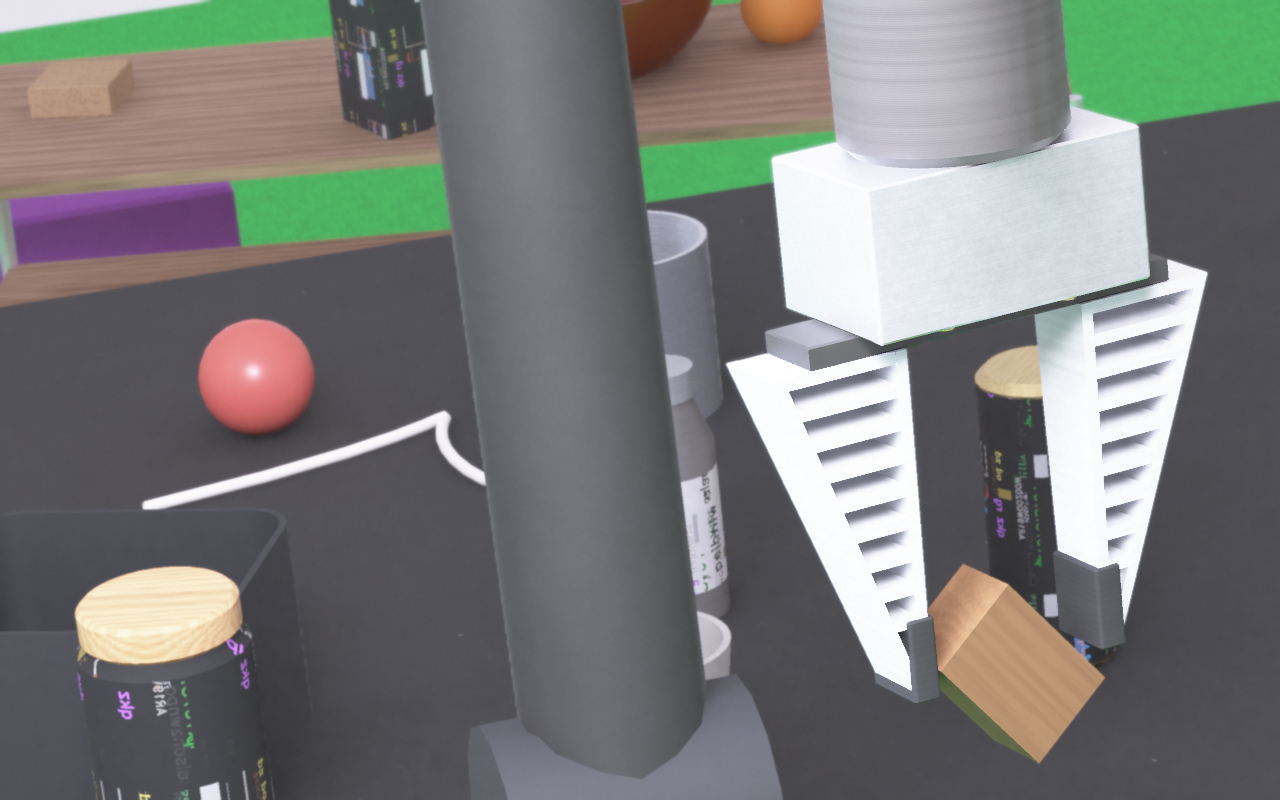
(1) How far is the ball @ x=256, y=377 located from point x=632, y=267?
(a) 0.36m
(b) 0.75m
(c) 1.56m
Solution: b
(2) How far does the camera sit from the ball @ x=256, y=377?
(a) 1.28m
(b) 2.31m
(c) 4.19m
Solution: b
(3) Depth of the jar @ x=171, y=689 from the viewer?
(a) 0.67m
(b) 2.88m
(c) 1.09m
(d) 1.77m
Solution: d
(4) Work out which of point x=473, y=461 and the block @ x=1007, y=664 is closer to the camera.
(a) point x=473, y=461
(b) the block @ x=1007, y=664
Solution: b
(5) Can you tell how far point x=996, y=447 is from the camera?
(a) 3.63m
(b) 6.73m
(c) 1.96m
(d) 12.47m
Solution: c
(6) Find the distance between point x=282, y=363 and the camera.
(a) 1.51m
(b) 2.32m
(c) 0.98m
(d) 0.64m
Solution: b
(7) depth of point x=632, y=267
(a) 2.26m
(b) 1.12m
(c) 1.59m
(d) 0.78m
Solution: c
